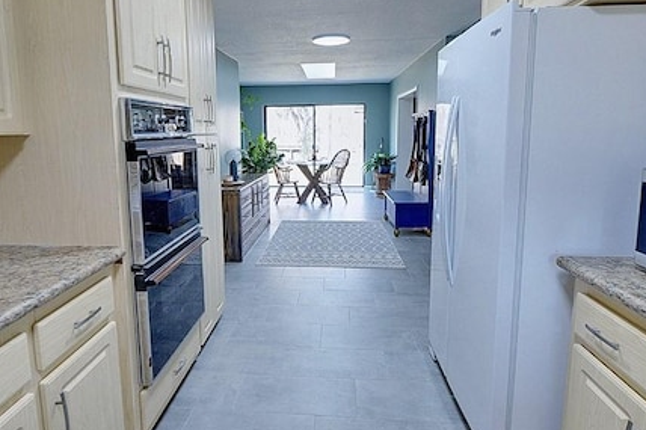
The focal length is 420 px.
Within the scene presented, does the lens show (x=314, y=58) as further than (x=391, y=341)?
Yes

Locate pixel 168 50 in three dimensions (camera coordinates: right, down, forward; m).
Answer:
(-0.70, -0.74, 1.78)

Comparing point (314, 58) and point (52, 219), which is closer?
point (52, 219)

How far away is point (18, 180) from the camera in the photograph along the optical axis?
4.79ft

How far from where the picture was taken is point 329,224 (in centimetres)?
569

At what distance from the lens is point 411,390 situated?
7.20 ft

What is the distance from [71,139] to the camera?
55.4 inches

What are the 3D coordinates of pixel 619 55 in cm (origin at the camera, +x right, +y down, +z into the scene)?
(96, -52, 136)

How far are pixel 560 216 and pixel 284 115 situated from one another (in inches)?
326

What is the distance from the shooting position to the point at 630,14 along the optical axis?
134cm

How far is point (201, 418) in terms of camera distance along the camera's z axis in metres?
1.94

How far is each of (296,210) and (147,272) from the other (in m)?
5.19

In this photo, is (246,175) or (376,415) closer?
(376,415)

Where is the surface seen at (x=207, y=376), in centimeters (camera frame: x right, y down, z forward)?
(-62, 84, 224)

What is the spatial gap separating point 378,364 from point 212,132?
169 centimetres

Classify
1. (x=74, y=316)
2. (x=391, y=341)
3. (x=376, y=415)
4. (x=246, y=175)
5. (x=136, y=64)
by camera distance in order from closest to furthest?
(x=74, y=316) → (x=136, y=64) → (x=376, y=415) → (x=391, y=341) → (x=246, y=175)

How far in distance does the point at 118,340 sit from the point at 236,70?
15.3 feet

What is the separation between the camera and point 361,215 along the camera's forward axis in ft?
20.8

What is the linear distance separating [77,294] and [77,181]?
1.35 feet

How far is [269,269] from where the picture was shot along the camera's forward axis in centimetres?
389

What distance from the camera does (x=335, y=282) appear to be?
3.58 metres

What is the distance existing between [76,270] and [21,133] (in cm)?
55

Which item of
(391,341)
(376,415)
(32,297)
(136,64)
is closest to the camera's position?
(32,297)
